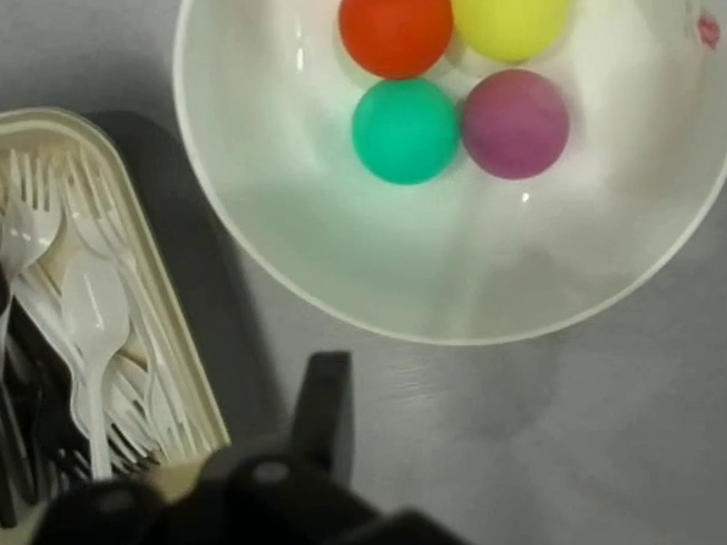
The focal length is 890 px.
the green ball near <406, 132> broader than 6 centimeters
True or false?
false
The round white bowl — depth? Use a full sentence.
The camera is separated from the round white bowl by 34.1 centimeters.
Range to the orange-red ball near <397, 18>? Use a full sentence.
The orange-red ball near <397, 18> has a depth from the camera of 30.2 centimeters.
